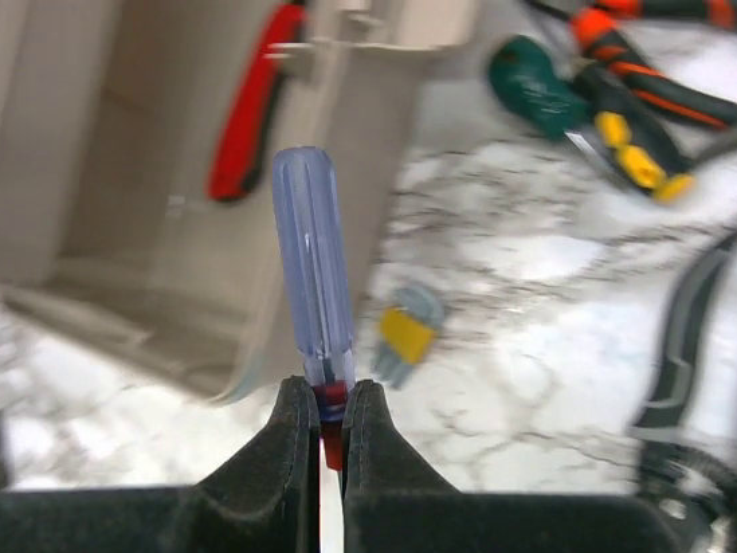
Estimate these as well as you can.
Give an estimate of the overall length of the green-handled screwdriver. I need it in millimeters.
That's around 111mm.
